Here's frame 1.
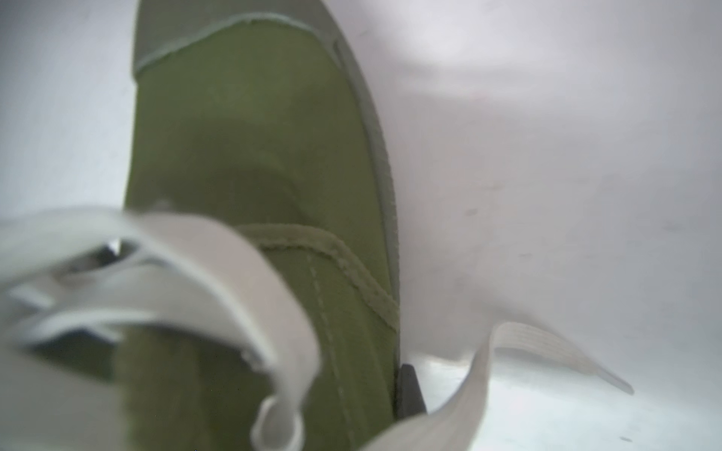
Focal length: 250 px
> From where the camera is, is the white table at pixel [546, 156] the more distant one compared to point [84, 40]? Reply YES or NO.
NO
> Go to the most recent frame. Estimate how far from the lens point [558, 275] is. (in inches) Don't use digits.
four inches
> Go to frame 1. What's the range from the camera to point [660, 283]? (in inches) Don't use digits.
four inches
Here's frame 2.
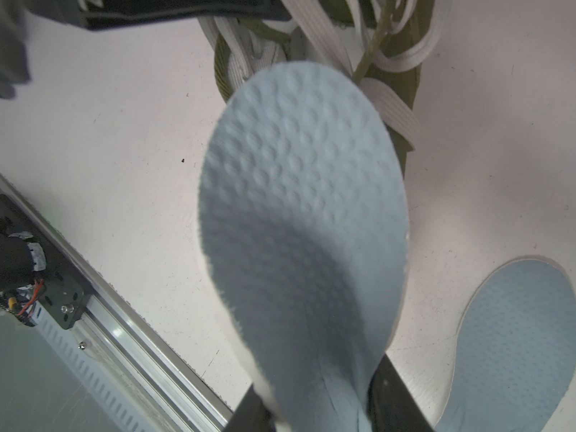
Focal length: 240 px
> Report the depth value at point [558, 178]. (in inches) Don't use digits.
seven inches
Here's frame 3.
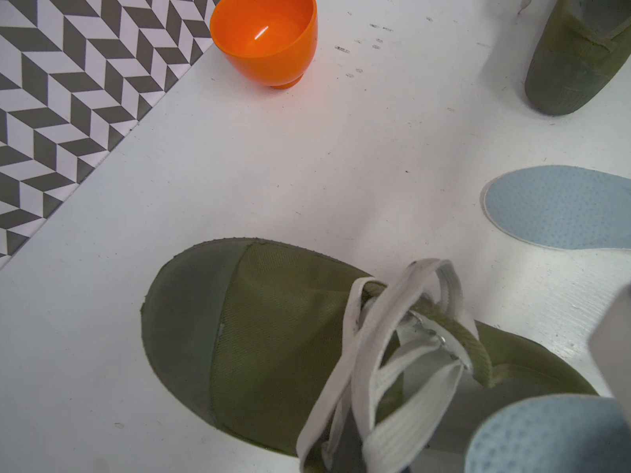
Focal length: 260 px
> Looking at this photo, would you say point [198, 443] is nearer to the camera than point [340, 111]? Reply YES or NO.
YES
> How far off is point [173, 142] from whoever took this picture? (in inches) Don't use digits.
thirteen inches
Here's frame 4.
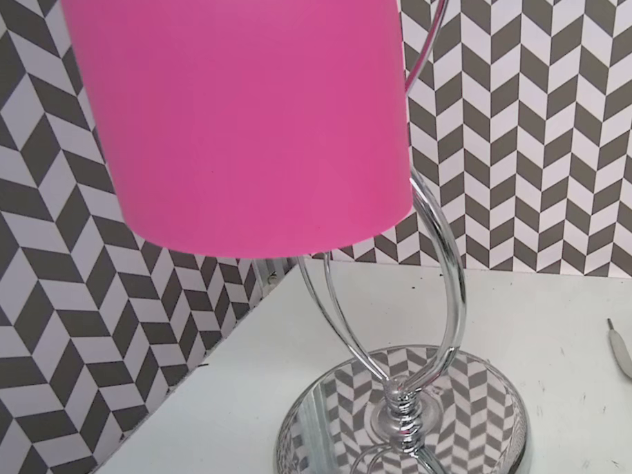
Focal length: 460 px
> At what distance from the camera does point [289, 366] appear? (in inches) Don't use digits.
fifteen inches
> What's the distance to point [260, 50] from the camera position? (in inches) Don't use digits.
five inches
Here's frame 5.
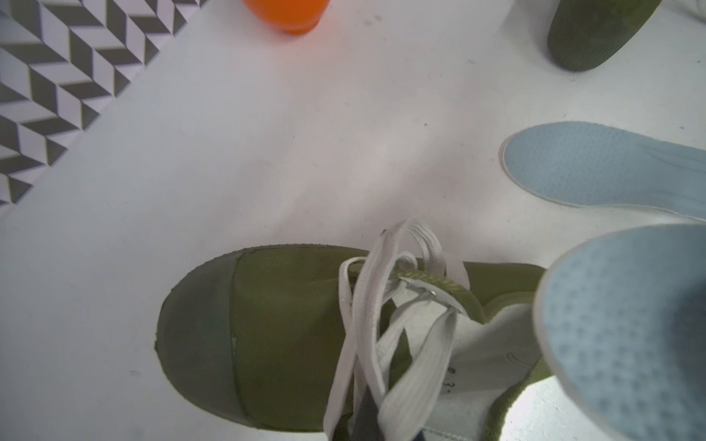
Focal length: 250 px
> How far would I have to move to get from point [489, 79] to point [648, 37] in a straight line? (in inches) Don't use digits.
six inches
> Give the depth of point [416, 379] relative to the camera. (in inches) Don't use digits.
three inches
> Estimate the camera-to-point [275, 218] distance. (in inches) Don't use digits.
nine inches
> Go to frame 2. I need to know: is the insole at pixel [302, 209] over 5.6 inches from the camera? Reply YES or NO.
NO
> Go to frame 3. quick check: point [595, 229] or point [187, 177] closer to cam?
point [595, 229]
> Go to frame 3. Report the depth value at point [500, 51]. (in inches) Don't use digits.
eleven inches
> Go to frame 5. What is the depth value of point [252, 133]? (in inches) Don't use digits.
ten inches
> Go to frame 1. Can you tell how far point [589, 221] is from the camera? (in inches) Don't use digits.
four inches
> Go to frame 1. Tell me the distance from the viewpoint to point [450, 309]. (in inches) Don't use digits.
four inches
